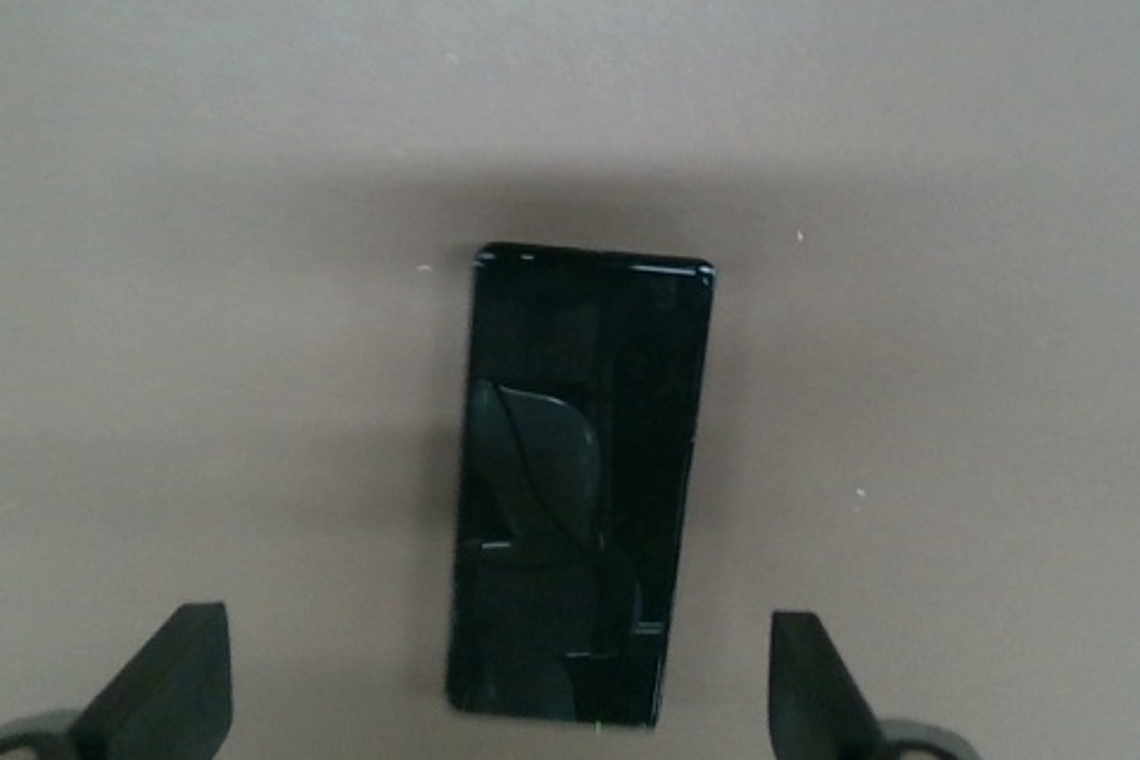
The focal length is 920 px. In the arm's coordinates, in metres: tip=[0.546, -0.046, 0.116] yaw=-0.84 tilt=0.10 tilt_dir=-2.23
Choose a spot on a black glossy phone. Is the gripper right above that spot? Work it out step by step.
Black glossy phone: pixel (587, 343)
Where the gripper would land: (521, 418)
Error right in the image ≈ 0.019 m
Error up in the image ≈ 0.023 m
Image right, in the arm's axes = (cos(yaw), sin(yaw)) = (cos(-0.84), sin(-0.84)) = (0.667, -0.745)
Image up, in the arm's axes = (-sin(yaw), cos(yaw)) = (0.745, 0.667)
Move = error right × image right + error up × image up = 0.019 × (0.667, -0.745) + 0.023 × (0.745, 0.667) = (0.030, 0.001) m
Goal = tip + move = (0.546, -0.046) + (0.030, 0.001) = (0.576, -0.045) m
Length of the move = √(0.030² + 0.001²) = 0.030 m
Lined up (within 0.02 m)? 0.030 ≥ 0.02, so no
